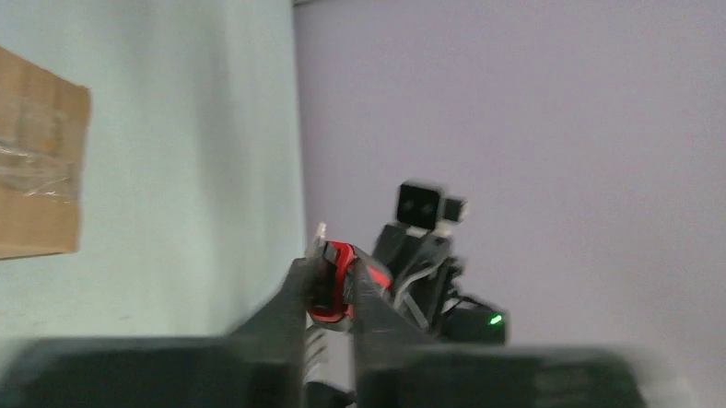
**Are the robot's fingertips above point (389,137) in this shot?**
no

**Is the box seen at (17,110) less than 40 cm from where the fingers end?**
yes

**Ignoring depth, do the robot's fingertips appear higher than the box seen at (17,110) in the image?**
no

